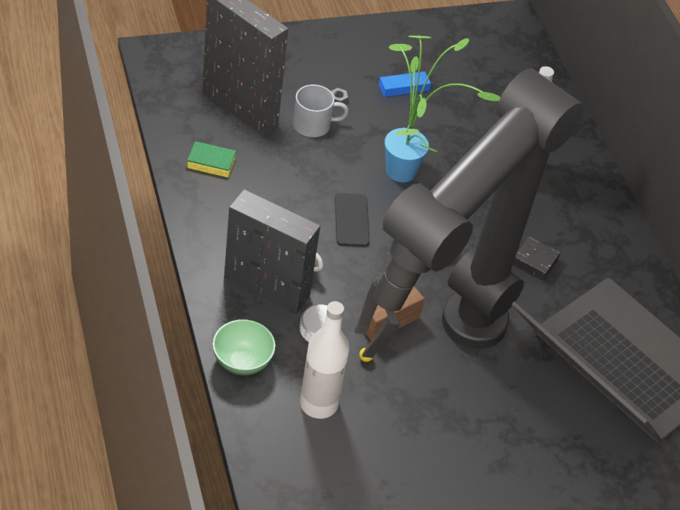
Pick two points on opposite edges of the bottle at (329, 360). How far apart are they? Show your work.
True size ≈ 7.4 cm
Edges: (307, 356), (346, 363)
Size in the image = √((346 - 307)² + (363 - 356)²) = 40 px
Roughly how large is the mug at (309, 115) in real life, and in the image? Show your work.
True size ≈ 11.5 cm
Edges: (296, 129), (331, 94)
Size in the image = √((331 - 296)² + (129 - 94)²) = 49 px
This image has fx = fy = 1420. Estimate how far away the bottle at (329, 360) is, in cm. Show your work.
Depth = focal length · true size / size in the image = 1420 · 7.4 / 40 = 262.7 cm
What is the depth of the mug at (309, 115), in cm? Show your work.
Depth = focal length · true size / size in the image = 1420 · 11.5 / 49 = 333.3 cm
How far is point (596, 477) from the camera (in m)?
2.735
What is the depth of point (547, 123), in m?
2.430
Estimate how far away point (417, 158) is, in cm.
311.7
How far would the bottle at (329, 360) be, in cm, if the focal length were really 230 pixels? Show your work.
Depth = focal length · true size / size in the image = 230 · 7.4 / 40 = 42.5 cm
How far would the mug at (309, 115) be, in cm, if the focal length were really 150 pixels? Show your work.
Depth = focal length · true size / size in the image = 150 · 11.5 / 49 = 35.2 cm
